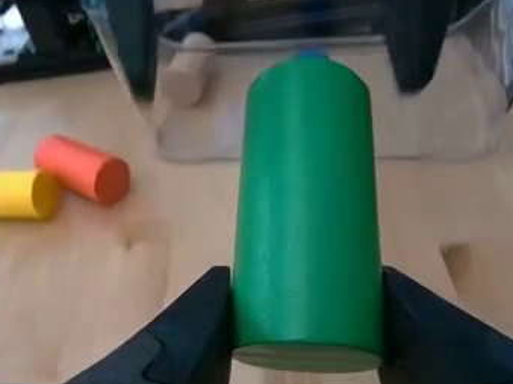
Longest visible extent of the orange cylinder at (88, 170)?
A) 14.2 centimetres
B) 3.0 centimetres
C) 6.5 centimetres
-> C) 6.5 centimetres
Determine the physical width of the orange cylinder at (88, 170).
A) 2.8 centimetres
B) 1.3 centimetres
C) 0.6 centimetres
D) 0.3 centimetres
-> A) 2.8 centimetres
